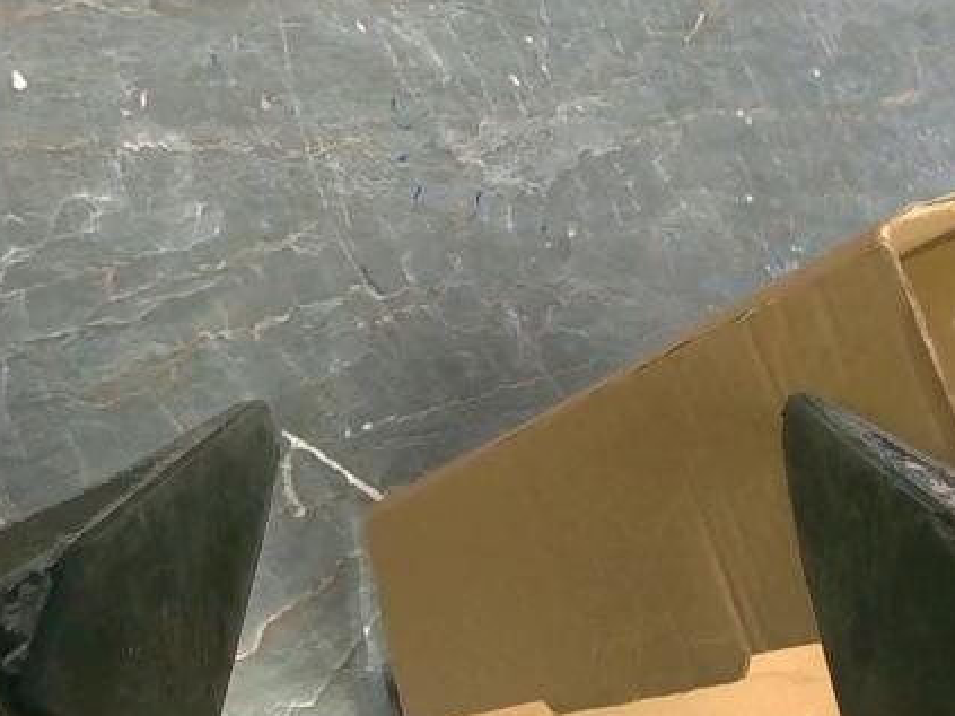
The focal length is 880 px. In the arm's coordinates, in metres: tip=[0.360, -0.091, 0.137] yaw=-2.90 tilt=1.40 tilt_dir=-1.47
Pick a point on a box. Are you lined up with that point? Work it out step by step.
Box: pixel (603, 559)
Where the gripper would land if lowered vertically: (243, 545)
Gap right in the image ≈ 0.046 m
Gap up in the image ≈ -0.014 m
Image right, in the arm's axes = (cos(yaw), sin(yaw)) = (cos(-2.90), sin(-2.90)) = (-0.971, -0.239)
Image up, in the arm's axes = (-sin(yaw), cos(yaw)) = (0.239, -0.971)
Move = gap right · image right + gap up · image up = 0.046 · (-0.971, -0.239) + (-0.014) · (0.239, -0.971) = (-0.048, 0.003) m
New position = tip + move = (0.360, -0.091) + (-0.048, 0.003) = (0.312, -0.088) m
Distance to move = √((-0.048)² + 0.003²) = 0.048 m
Lined up (within 0.02 m)? 0.048 ≥ 0.02, so no
